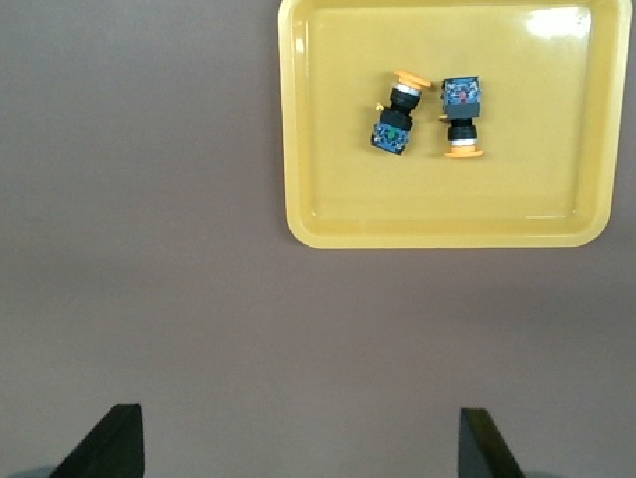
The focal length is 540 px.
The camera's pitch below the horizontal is 74 deg.
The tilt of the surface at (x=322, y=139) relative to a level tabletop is 1 deg.
